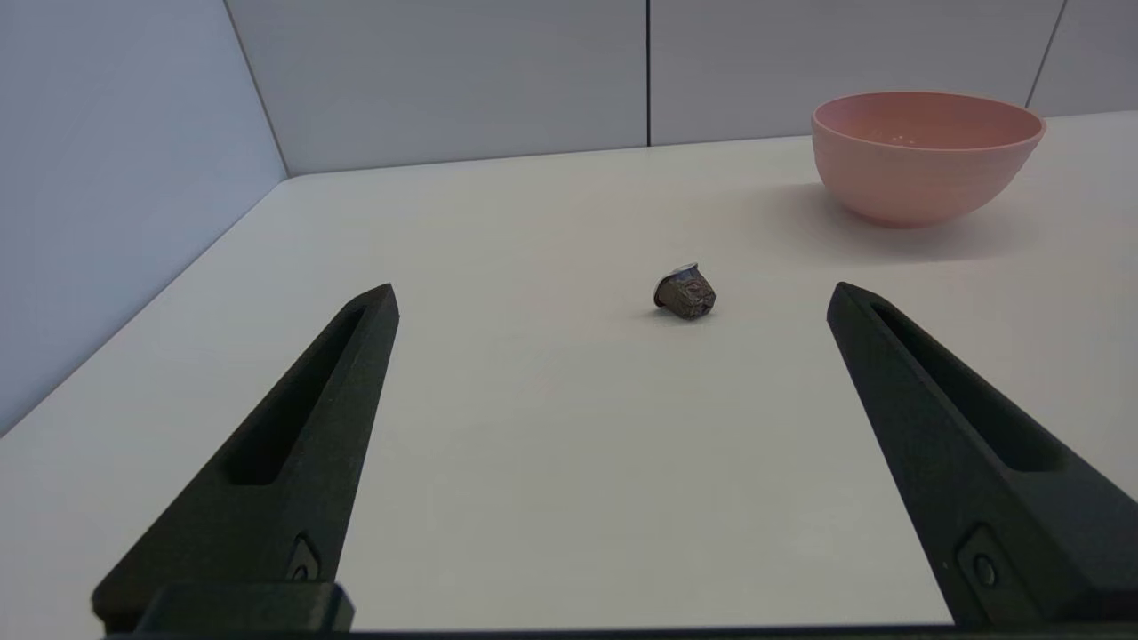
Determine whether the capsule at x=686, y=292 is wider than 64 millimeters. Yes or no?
no
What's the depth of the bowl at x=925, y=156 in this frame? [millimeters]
~360 millimeters
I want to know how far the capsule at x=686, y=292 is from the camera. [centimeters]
~34.5 centimeters
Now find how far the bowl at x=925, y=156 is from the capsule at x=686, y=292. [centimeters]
~17.9 centimeters
